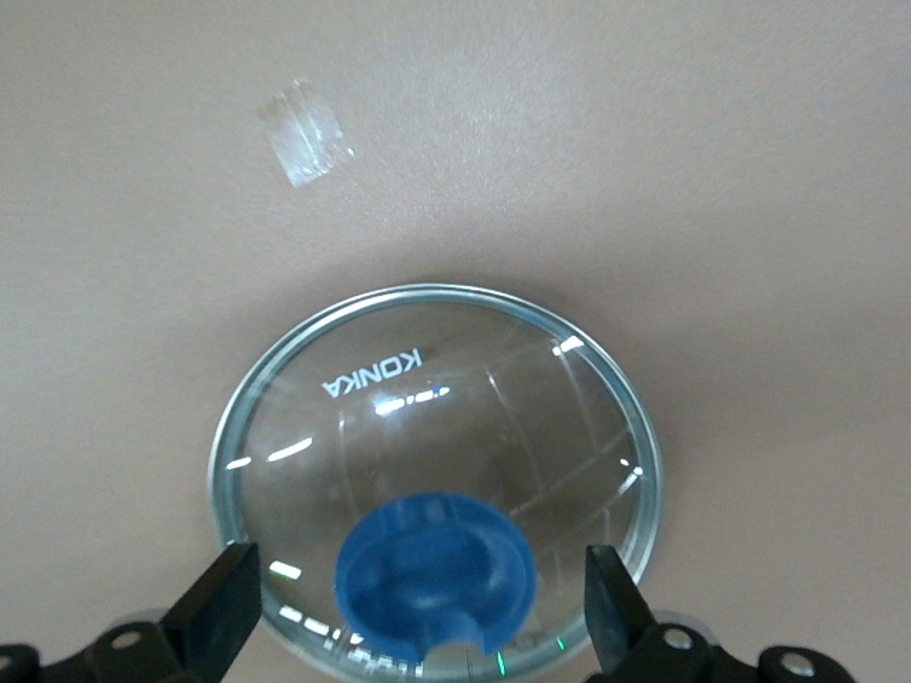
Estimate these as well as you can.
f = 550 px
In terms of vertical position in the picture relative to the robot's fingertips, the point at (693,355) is further up.
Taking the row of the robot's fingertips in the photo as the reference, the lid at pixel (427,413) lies above it.
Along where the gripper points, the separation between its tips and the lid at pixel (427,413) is 5 cm.
